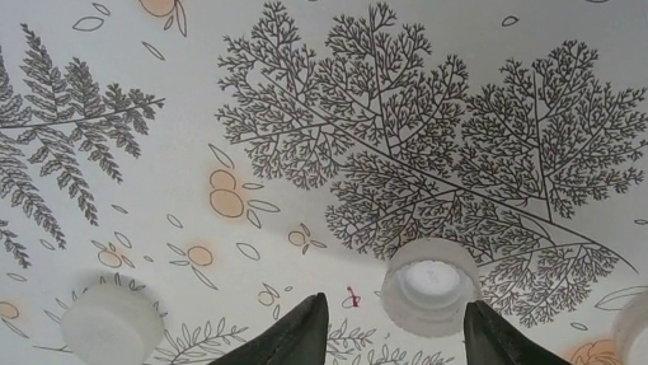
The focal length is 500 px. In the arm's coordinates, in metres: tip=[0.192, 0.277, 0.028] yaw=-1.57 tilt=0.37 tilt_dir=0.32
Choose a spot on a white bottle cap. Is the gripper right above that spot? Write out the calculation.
White bottle cap: pixel (432, 276)
Where the gripper would land: (398, 288)
Gap right in the image ≈ 0.011 m
Gap up in the image ≈ 0.004 m
Image right, in the arm's axes = (cos(yaw), sin(yaw)) = (cos(-1.57), sin(-1.57)) = (0.001, -1.000)
Image up, in the arm's axes = (-sin(yaw), cos(yaw)) = (1.000, 0.001)
Move = gap right × image right + gap up × image up = 0.011 × (0.001, -1.000) + 0.004 × (1.000, 0.001) = (0.004, -0.011) m
New position = tip + move = (0.192, 0.277) + (0.004, -0.011) = (0.196, 0.266) m
Distance to move = √(0.004² + (-0.011)²) = 0.012 m
Lined up (within 0.02 m)? 0.012 < 0.02, so yes
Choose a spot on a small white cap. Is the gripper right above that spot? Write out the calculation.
Small white cap: pixel (111, 327)
Where the gripper would land: (398, 288)
Gap right in the image ≈ -0.099 m
Gap up in the image ≈ -0.020 m
Image right, in the arm's axes = (cos(yaw), sin(yaw)) = (cos(-1.57), sin(-1.57)) = (0.001, -1.000)
Image up, in the arm's axes = (-sin(yaw), cos(yaw)) = (1.000, 0.001)
Move = gap right × image right + gap up × image up = -0.099 × (0.001, -1.000) + (-0.020) × (1.000, 0.001) = (-0.020, 0.099) m
New position = tip + move = (0.192, 0.277) + (-0.020, 0.099) = (0.172, 0.376) m
Distance to move = √((-0.020)² + 0.099²) = 0.101 m
Lined up (within 0.02 m)? 0.101 ≥ 0.02, so no
